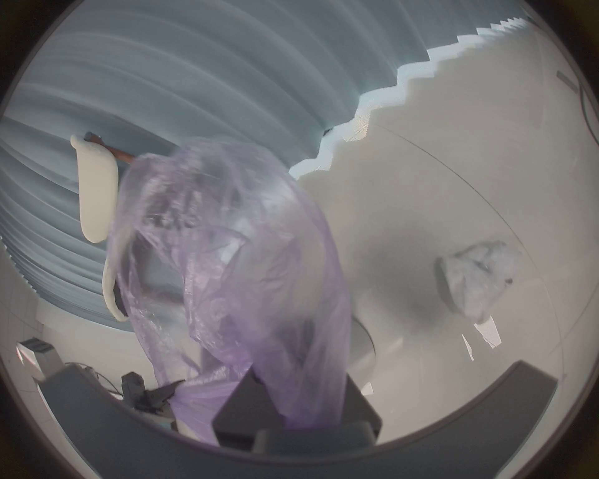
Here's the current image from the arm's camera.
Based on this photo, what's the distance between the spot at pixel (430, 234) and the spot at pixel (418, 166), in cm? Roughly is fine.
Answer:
Approximately 16 centimeters.
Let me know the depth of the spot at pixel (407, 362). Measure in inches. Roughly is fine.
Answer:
Approximately 8 inches.
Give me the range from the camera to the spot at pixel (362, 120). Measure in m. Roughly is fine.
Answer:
Approximately 0.45 meters.
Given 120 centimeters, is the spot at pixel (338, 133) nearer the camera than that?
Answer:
Yes.
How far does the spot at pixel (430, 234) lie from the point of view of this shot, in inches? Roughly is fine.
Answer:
Approximately 10 inches.
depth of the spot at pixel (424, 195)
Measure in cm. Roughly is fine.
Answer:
Approximately 27 centimeters.
